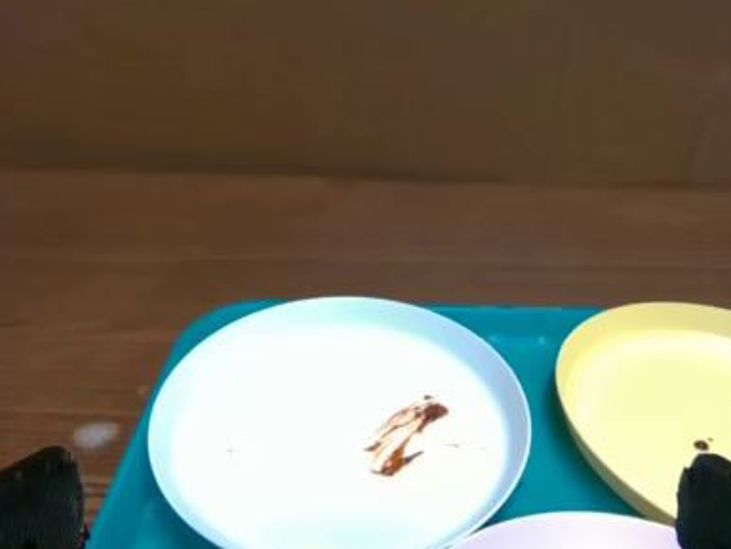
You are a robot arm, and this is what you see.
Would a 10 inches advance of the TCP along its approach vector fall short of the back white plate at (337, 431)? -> Nope
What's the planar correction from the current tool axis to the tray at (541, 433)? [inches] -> To center the tray at (541, 433) on the tool axis, the gripper moves 3.4 inches to the right and 6.0 inches down.
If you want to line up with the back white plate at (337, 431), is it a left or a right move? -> I'm going with left.
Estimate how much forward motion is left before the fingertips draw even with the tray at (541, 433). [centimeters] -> 18.2 centimeters forward.
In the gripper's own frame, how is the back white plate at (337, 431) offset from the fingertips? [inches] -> Shift 0.8 inches to the left, 5.8 inches down and 7.0 inches forward.
